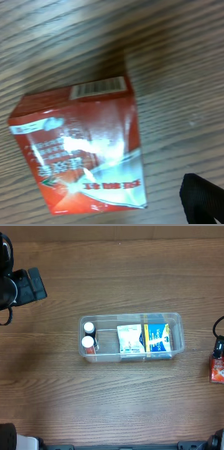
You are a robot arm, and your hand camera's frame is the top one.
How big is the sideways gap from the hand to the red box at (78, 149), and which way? Looks like 2 millimeters to the left.
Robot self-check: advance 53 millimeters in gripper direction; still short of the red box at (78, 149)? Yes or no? No.
